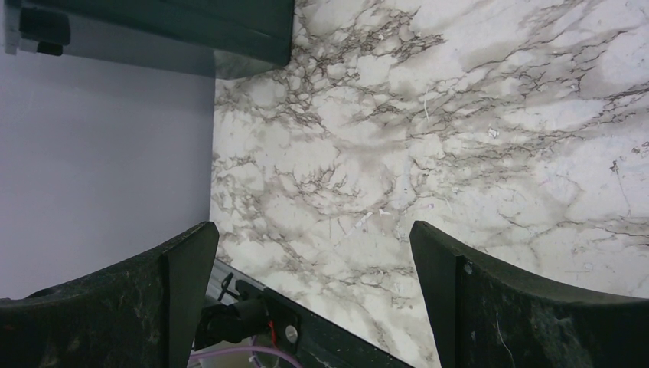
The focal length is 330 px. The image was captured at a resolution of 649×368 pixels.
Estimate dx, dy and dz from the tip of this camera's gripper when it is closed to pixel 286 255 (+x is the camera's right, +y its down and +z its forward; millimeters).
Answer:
(-62, 100, 417)

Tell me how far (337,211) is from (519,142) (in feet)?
0.821

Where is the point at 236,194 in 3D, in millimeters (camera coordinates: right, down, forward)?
(-186, 17, 684)

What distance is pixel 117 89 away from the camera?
2.138 ft

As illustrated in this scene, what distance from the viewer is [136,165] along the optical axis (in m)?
0.693

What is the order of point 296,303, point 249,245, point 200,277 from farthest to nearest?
point 249,245
point 296,303
point 200,277

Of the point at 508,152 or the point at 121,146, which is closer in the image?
the point at 508,152

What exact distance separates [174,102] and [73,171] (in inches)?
9.36

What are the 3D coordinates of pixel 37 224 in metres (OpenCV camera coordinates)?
(-0.525, 0.069, 0.593)

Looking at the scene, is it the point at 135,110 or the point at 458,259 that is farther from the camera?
the point at 135,110

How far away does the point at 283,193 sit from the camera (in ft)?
1.870

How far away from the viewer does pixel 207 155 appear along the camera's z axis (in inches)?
31.31

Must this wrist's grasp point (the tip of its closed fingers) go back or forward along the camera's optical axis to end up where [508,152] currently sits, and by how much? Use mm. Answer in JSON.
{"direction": "forward", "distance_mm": 168}

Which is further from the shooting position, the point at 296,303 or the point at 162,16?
the point at 296,303

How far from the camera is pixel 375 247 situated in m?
0.432

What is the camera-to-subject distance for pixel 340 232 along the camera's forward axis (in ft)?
1.560

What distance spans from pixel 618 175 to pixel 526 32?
0.489ft

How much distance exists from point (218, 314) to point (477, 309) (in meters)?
0.498

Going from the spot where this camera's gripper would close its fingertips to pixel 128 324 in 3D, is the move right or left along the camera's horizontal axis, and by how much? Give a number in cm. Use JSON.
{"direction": "left", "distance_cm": 4.3}

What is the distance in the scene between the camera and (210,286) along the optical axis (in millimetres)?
774

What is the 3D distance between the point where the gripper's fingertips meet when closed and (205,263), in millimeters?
47

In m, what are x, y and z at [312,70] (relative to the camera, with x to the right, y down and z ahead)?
(-0.022, -0.179, 0.516)

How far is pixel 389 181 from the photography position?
41.4cm

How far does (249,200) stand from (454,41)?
45.2cm

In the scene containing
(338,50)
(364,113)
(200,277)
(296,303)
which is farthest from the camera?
(296,303)

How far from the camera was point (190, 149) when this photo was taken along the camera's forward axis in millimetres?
765

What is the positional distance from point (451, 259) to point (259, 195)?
54.8 centimetres
